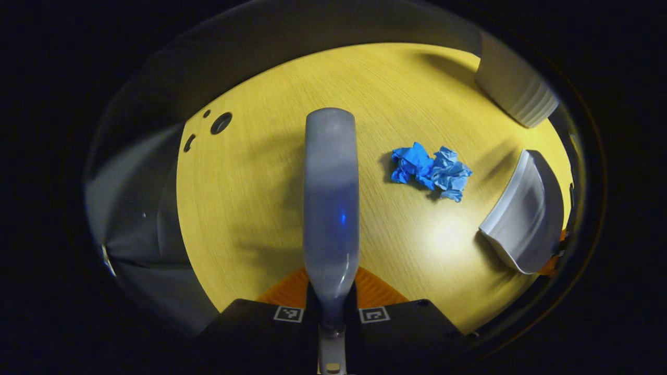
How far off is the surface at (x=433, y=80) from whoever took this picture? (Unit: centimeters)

About 19.2 centimeters

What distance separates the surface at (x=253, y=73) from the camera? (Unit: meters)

About 0.249 meters

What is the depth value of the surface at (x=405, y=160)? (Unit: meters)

About 0.155 meters

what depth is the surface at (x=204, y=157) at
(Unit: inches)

About 8.7 inches

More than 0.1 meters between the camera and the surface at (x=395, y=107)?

Yes

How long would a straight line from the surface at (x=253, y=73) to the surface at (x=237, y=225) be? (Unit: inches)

About 14.0 inches

